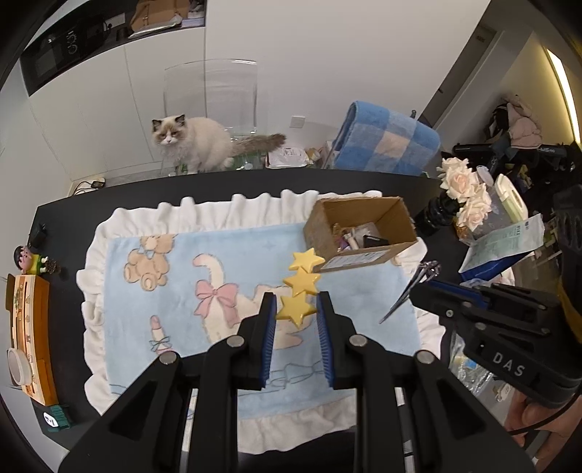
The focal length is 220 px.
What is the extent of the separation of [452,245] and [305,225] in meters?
0.475

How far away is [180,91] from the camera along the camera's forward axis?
0.801m

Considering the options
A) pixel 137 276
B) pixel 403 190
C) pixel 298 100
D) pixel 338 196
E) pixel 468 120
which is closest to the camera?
pixel 137 276

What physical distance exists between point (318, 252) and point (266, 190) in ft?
0.673

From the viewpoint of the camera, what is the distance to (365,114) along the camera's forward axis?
1.979ft

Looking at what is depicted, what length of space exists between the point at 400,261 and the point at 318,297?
436 mm

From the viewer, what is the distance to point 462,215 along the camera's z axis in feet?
1.280

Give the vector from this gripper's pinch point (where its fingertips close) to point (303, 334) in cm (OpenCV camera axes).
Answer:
(1.3, 13.3, 24.6)

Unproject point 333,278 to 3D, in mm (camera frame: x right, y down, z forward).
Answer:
(73, 74, 433)

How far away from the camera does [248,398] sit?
1.004 feet

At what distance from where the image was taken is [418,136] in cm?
65.7

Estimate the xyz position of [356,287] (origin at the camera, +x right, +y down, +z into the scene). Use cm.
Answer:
(12.2, 9.6, 43.4)

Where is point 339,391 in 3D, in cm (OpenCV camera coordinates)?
(7.9, 27.6, 33.7)

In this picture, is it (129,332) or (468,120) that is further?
(468,120)

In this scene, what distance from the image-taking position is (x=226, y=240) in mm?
421

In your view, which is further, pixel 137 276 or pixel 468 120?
pixel 468 120

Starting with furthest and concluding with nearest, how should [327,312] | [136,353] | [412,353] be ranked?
[412,353], [136,353], [327,312]

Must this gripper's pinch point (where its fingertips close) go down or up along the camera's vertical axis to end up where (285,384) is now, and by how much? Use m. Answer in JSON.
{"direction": "down", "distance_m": 0.215}

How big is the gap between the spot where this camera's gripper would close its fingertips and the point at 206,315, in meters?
0.291

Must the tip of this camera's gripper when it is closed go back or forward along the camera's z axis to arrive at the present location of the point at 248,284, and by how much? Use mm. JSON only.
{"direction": "forward", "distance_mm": 265}

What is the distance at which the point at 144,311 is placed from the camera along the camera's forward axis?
1.062 feet

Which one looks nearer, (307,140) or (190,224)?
(190,224)

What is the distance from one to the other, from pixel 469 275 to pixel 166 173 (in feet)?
3.681

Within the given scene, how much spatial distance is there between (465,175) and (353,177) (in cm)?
30.0

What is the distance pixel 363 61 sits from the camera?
80.9 cm

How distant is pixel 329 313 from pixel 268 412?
1.118 ft

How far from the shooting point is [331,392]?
0.334 meters
